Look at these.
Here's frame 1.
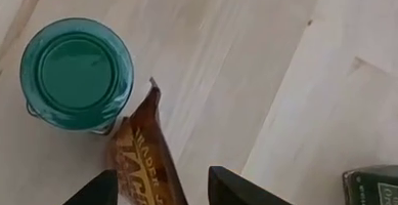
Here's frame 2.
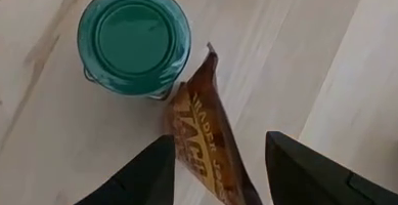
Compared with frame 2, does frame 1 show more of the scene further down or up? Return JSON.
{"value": "up"}

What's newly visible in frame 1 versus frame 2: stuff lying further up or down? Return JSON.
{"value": "up"}

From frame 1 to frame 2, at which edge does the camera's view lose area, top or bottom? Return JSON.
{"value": "top"}

